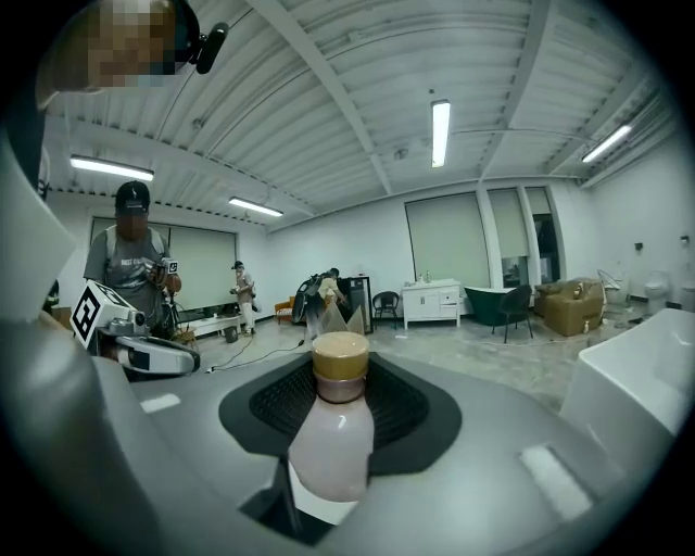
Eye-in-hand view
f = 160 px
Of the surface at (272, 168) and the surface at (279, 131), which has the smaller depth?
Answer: surface at (279, 131)
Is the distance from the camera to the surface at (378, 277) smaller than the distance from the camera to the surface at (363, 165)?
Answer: Nope.
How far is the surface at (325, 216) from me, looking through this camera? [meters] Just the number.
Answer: 3.99
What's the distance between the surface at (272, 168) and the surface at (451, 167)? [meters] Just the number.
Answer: 3.10
